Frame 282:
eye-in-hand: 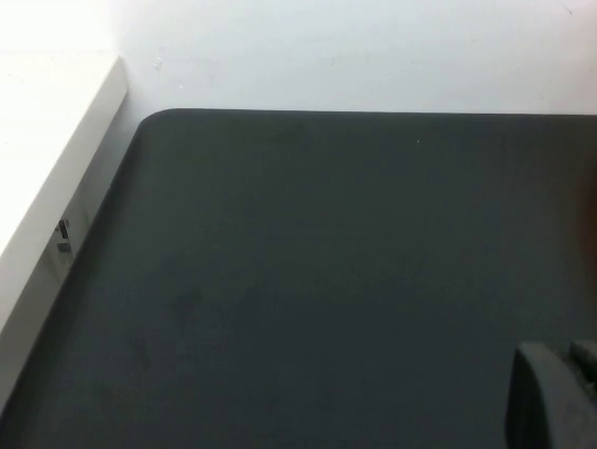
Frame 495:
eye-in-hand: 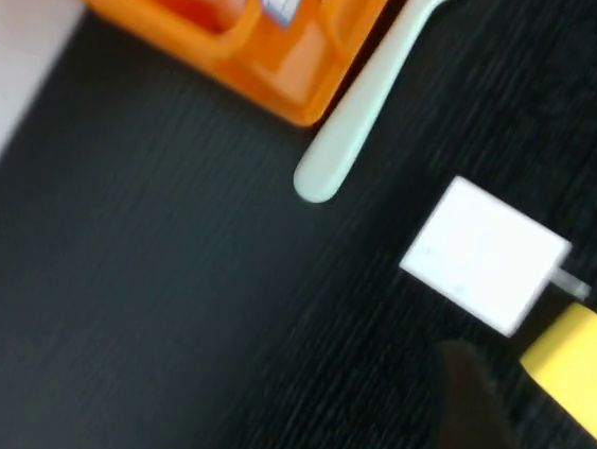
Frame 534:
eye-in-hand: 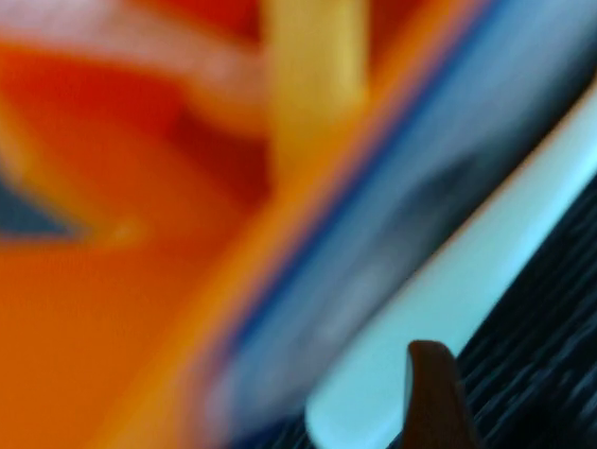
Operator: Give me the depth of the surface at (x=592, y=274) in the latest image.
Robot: ~16.5 cm
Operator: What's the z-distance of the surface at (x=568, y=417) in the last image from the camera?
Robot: ~16.4 cm
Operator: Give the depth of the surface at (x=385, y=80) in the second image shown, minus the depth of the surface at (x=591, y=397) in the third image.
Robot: 14.5 cm
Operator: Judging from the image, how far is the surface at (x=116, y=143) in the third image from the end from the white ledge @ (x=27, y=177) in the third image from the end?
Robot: ~16.6 cm
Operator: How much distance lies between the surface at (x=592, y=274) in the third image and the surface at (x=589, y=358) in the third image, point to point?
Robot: ~2.1 cm
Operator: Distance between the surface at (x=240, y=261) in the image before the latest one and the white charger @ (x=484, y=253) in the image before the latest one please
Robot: ~11.7 cm
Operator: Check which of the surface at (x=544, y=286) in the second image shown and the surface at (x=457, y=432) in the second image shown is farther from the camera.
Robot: The surface at (x=544, y=286) in the second image shown
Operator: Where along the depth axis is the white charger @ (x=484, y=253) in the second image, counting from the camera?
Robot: ~28.9 cm
